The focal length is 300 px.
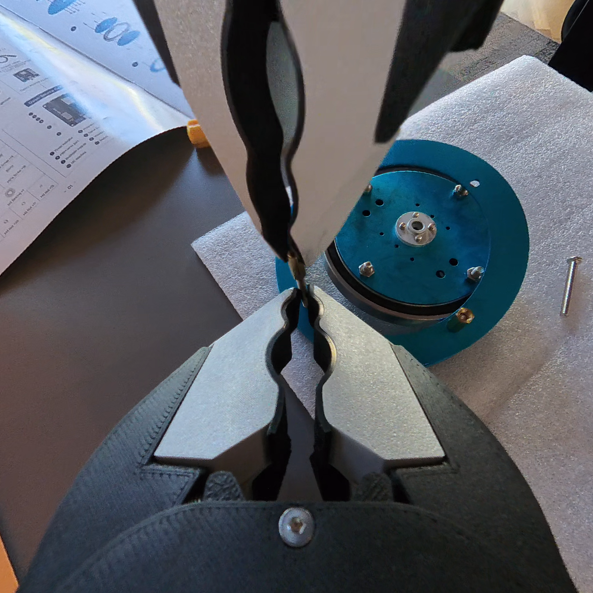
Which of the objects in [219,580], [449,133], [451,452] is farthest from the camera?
[449,133]

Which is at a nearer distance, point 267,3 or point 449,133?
point 267,3

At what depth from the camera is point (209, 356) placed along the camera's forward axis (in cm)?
9.2

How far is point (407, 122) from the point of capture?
22.5 cm

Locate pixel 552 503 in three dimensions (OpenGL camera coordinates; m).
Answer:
(0.109, -0.089, -0.118)

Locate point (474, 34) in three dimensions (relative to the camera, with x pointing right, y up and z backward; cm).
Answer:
(4.1, 6.0, -7.3)

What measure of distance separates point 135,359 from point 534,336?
0.686ft

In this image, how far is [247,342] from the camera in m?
0.098

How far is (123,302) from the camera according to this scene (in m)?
0.177

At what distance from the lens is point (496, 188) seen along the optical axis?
14.8 centimetres

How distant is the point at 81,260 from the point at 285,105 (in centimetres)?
16.0

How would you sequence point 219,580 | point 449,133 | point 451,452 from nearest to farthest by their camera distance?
point 219,580, point 451,452, point 449,133

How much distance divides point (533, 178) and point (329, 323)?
187mm

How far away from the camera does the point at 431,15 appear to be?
0.171 feet

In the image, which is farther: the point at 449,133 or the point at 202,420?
the point at 449,133

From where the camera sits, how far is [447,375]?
14.4 centimetres

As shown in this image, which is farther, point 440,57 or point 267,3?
point 267,3

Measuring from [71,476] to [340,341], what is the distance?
5.64 inches

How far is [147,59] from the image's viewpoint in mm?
273

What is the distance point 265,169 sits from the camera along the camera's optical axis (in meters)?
0.101

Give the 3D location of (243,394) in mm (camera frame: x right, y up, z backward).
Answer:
(-14, -26, -78)

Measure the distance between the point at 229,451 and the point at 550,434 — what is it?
149 millimetres

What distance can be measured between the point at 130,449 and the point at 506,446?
0.493 feet
